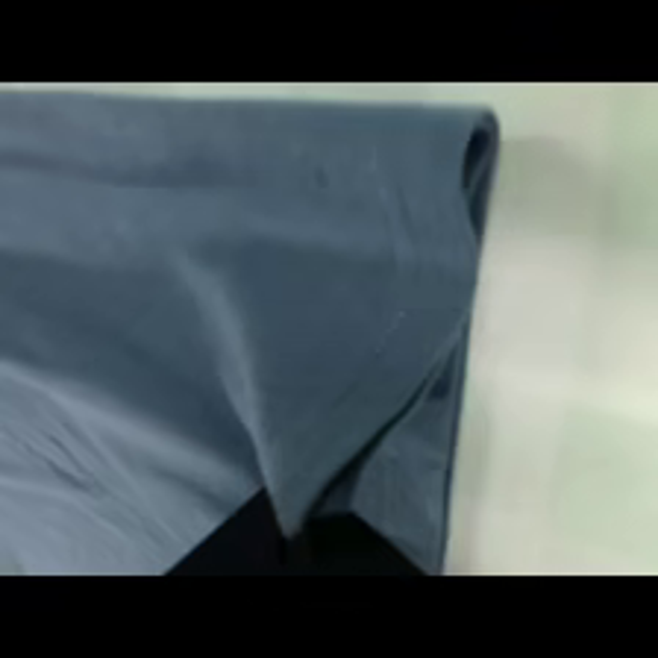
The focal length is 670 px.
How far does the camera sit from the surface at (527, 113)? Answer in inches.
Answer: about 5.8 inches
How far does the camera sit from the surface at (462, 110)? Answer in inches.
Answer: about 6.1 inches
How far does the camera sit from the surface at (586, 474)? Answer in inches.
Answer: about 7.1 inches
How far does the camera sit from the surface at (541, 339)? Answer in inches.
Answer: about 6.7 inches
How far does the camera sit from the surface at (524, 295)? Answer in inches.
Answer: about 6.5 inches
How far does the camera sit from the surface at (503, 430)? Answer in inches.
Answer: about 7.4 inches
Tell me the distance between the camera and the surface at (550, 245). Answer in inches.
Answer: about 6.2 inches
